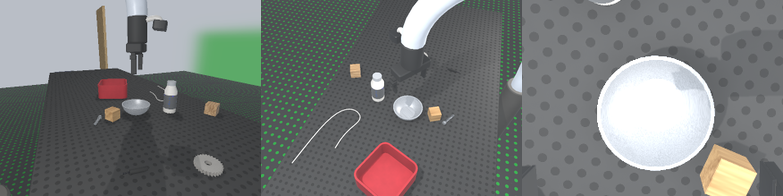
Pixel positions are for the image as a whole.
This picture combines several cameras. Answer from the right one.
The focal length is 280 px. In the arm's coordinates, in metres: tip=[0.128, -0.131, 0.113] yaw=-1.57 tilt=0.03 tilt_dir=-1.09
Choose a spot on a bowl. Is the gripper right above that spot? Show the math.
Bowl: pixel (655, 113)
Going straight down, the gripper lands at: (655, 101)
Gap right in the picture ~ 0.000 m
Gap up in the picture ~ -0.011 m
Picture right, in the arm's axes = (cos(yaw), sin(yaw)) = (cos(-1.57), sin(-1.57)) = (0.001, -1.000)
Picture up, in the arm's axes = (-sin(yaw), cos(yaw)) = (1.000, 0.001)
Move = gap right * picture right + gap up * picture up = 0.000 * (0.001, -1.000) + (-0.011) * (1.000, 0.001) = (-0.011, 0.000) m
Goal = tip + move = (0.128, -0.131) + (-0.011, 0.000) = (0.117, -0.131) m
Distance to move = sqrt((-0.011)**2 + 0.000**2) = 0.011 m
Lined up (within 0.02 m)? 0.011 < 0.02, so yes
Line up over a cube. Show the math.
Cube: pixel (727, 175)
Going straight down, the gripper lands at: (655, 101)
Gap right in the picture ~ 0.061 m
Gap up in the picture ~ -0.060 m
Picture right, in the arm's axes = (cos(yaw), sin(yaw)) = (cos(-1.57), sin(-1.57)) = (0.001, -1.000)
Picture up, in the arm's axes = (-sin(yaw), cos(yaw)) = (1.000, 0.001)
Move = gap right * picture right + gap up * picture up = 0.061 * (0.001, -1.000) + (-0.060) * (1.000, 0.001) = (-0.060, -0.061) m
Goal = tip + move = (0.128, -0.131) + (-0.060, -0.061) = (0.068, -0.192) m
Distance to move = sqrt((-0.060)**2 + (-0.061)**2) = 0.086 m
Lined up to begin with (within 0.02 m)? 0.086 >= 0.02, so no
